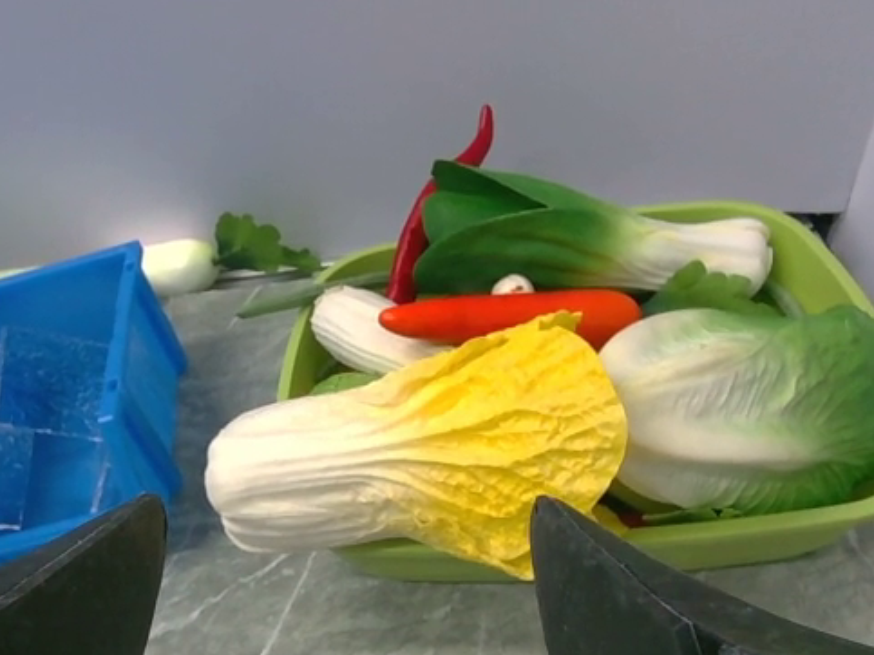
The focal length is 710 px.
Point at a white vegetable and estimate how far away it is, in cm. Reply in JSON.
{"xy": [181, 265], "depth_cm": 69.4}
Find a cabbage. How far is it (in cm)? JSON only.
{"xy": [757, 411], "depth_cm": 31.5}
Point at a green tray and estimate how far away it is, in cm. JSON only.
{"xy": [809, 270], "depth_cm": 46.1}
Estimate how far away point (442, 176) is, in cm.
50.2
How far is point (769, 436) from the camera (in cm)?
31.6
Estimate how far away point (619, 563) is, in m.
0.103
